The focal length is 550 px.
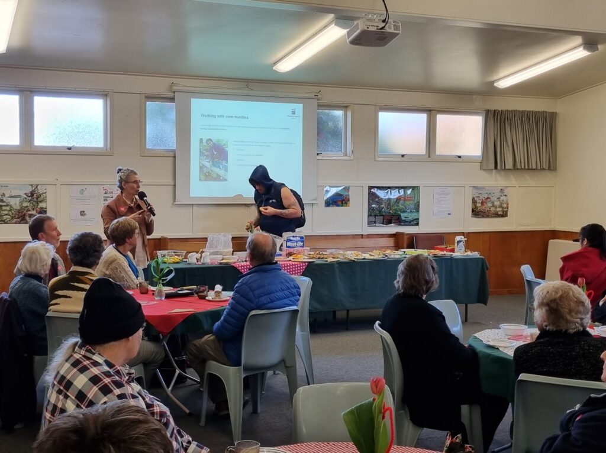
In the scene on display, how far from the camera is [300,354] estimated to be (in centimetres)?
445

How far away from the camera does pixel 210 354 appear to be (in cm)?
360

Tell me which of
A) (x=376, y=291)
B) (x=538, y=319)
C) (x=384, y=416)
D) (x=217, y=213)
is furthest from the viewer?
(x=217, y=213)

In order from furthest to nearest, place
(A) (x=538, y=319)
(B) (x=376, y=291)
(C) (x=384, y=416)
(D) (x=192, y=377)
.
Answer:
(B) (x=376, y=291) → (D) (x=192, y=377) → (A) (x=538, y=319) → (C) (x=384, y=416)

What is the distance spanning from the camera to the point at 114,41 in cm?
574

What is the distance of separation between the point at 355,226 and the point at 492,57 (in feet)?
10.1

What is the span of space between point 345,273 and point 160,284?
262 centimetres

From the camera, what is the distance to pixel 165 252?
6.20 meters

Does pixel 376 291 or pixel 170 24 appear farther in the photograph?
pixel 376 291

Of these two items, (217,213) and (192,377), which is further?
(217,213)

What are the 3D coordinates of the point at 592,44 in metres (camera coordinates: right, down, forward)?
(3.03, -1.91, 5.73)

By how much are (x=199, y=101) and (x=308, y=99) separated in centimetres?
157

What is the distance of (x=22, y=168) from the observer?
690 cm

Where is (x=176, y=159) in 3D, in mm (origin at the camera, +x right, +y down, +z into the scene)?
(-1712, -910, 7410)

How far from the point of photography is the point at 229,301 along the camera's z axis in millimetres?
3676

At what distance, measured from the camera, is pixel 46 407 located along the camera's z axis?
1.76 m

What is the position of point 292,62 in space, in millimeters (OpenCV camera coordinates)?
(-129, -1935, 6445)

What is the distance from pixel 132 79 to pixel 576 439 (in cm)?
689

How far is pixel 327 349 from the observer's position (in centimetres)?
562

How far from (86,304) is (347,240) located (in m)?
6.45

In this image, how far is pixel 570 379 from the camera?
7.12 feet

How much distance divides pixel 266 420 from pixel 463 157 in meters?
6.24

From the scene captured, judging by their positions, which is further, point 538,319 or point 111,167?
point 111,167
